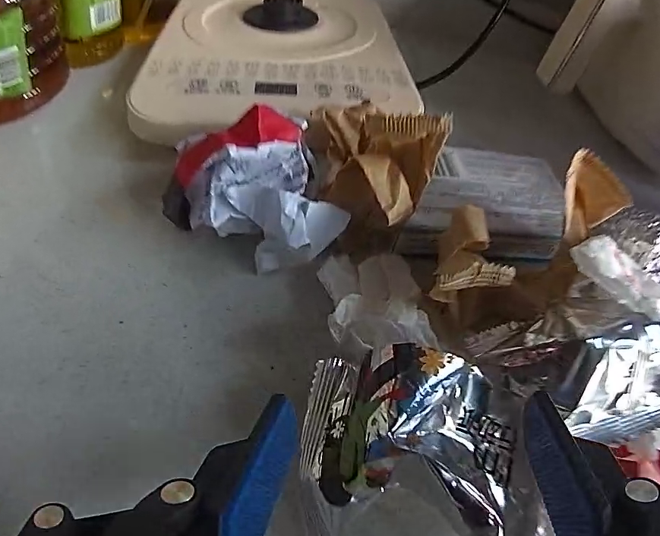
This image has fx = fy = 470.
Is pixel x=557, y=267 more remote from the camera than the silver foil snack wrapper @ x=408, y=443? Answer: Yes.
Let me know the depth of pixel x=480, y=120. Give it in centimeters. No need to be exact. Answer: About 31 centimeters.
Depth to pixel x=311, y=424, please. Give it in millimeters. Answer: About 144 millimeters.
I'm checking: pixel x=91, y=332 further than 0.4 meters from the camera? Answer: No.
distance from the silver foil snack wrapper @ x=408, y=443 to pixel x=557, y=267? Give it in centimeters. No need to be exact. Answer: About 9 centimeters.
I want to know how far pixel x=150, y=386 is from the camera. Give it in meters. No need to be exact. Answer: About 0.16 meters.
